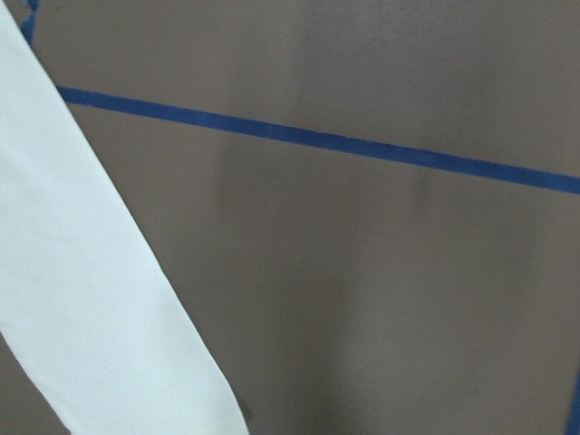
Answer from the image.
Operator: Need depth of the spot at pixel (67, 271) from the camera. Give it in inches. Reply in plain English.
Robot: The estimated depth of the spot at pixel (67, 271) from the camera is 11.5 in.
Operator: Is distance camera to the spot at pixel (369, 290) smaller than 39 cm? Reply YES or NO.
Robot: YES
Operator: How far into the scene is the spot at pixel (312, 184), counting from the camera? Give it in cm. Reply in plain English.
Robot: The distance between the lens and the spot at pixel (312, 184) is 27.3 cm.
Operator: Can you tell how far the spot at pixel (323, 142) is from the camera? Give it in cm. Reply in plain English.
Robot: The range from the camera to the spot at pixel (323, 142) is 27.1 cm.
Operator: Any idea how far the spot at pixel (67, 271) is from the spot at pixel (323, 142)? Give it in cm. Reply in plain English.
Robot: The spot at pixel (67, 271) and the spot at pixel (323, 142) sit about 19.8 cm from each other.
